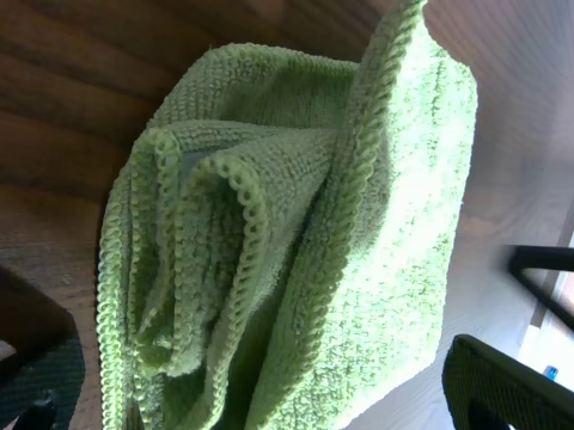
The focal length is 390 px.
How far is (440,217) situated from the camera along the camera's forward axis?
0.521 feet

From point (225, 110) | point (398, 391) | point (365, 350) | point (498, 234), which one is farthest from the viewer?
point (498, 234)

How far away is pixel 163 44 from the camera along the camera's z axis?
0.304 feet

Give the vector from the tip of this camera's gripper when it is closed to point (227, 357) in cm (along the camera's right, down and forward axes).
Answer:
(-0.4, -0.4, -1.4)

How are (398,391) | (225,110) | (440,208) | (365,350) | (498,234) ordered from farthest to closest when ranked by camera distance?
(498,234)
(398,391)
(440,208)
(365,350)
(225,110)

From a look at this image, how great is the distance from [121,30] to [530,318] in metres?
0.912

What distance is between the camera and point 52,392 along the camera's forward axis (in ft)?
0.265

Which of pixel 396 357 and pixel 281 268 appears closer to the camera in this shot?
pixel 281 268

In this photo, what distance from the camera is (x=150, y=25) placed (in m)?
0.089

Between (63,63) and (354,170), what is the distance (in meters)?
0.065

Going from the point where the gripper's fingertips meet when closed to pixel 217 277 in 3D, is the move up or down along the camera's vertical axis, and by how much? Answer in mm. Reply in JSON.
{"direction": "up", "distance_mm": 21}

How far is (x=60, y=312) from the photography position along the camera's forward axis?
0.090 meters

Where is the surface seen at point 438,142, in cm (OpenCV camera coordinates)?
(5.3, -2.5, 14.0)

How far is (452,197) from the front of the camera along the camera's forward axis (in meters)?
0.164

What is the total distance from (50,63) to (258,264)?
0.193ft

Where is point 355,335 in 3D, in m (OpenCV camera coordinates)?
(0.022, 0.039, 0.129)

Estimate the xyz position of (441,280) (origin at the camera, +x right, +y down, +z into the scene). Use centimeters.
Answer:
(6.7, 2.9, 17.5)

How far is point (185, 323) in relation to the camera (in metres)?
0.078

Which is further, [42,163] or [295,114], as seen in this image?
[295,114]

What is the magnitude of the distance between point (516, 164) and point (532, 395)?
0.387m

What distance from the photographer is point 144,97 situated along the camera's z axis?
9.2cm

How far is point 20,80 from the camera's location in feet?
0.237

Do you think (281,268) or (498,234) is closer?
(281,268)

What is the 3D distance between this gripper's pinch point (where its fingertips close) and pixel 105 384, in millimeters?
41

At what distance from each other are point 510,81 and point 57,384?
1.149ft

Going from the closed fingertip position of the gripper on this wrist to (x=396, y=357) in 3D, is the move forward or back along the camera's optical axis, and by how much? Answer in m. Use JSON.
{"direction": "forward", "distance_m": 0.056}

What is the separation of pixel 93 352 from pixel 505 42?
0.314 meters
